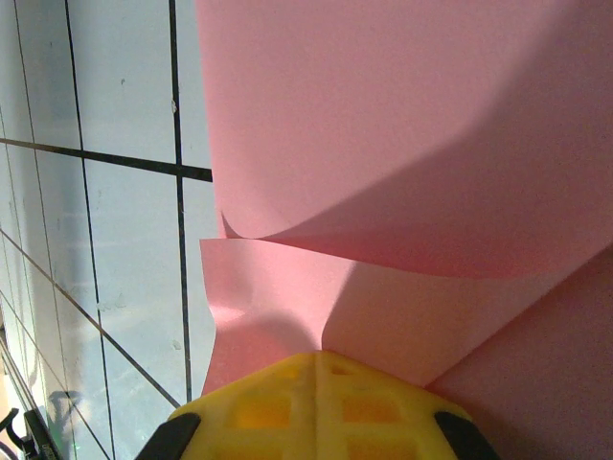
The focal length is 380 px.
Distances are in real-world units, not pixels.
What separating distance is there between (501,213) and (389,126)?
26mm

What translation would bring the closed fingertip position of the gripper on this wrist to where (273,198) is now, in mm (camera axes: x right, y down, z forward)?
(-10, -43, 4)

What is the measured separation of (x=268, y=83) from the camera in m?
0.09

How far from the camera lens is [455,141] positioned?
0.06m

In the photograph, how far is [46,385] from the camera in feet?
1.23

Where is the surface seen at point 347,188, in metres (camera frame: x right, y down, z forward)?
(0.009, -0.010, 0.081)

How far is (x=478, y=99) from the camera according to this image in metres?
0.06

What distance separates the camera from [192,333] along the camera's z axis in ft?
0.46

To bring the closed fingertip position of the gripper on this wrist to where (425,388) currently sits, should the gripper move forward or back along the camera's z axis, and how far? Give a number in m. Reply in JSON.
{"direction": "back", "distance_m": 0.019}

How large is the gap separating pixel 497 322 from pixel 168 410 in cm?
15.5

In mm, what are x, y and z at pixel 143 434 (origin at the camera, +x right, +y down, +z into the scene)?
(-86, 105, 197)

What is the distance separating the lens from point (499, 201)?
0.199 feet

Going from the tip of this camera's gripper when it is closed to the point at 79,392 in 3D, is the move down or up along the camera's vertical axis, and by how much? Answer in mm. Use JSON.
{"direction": "down", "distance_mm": 85}

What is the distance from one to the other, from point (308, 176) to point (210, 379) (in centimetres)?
8.3

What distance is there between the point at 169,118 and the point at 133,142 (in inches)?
1.22

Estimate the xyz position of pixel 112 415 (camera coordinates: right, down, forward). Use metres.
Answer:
(-0.119, 0.111, 0.230)

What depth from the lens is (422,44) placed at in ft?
0.21

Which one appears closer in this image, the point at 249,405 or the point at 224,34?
the point at 249,405

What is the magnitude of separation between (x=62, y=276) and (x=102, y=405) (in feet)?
0.30

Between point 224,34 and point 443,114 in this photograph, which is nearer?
point 443,114

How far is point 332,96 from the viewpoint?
0.08 m

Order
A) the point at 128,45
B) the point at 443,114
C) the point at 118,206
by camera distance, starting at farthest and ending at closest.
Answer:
the point at 118,206
the point at 128,45
the point at 443,114

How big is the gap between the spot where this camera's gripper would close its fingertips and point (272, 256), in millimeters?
31

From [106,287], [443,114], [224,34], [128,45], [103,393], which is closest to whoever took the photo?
[443,114]

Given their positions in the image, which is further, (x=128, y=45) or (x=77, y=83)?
(x=77, y=83)

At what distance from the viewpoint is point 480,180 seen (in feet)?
0.20

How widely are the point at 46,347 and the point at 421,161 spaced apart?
0.40 metres
